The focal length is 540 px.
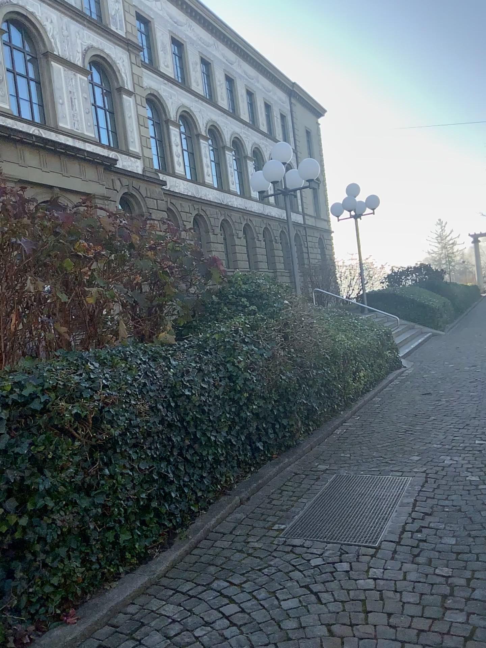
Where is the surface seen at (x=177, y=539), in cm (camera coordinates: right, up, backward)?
(-44, -151, -365)

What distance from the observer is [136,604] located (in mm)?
2873

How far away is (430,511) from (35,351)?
10.3 feet

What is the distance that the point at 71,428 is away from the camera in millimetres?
3111

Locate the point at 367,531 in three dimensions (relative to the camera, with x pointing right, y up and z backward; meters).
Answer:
(0.82, -1.40, -3.51)

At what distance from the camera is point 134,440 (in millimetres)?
3521

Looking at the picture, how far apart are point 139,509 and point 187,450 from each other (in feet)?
2.39

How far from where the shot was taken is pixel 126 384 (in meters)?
3.63

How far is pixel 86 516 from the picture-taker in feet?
9.74

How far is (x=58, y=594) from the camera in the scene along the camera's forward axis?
2.76m

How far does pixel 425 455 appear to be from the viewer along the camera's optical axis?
4910 millimetres

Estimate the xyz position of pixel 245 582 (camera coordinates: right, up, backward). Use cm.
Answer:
(2, -149, -302)

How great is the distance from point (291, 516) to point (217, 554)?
707 mm

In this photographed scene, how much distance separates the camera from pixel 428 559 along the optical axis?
10.1ft

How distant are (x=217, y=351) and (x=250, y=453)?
39.2 inches

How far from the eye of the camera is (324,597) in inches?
110
